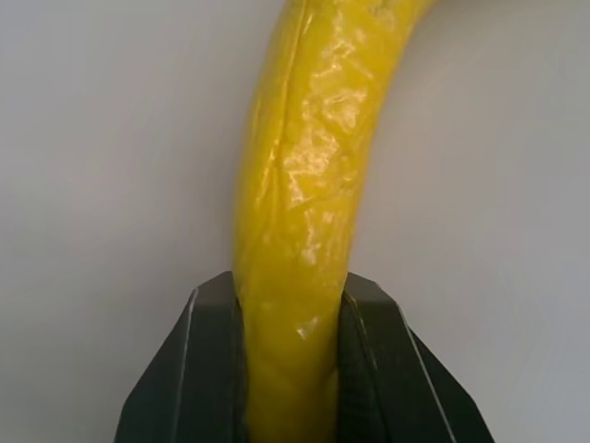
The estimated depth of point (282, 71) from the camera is 7.5 cm.
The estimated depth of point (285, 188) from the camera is 7.2 cm.
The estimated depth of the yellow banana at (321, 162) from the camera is 7.3 cm.
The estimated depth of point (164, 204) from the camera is 10.8 cm.
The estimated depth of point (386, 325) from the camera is 7.0 cm.
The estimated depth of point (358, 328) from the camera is 7.0 cm.
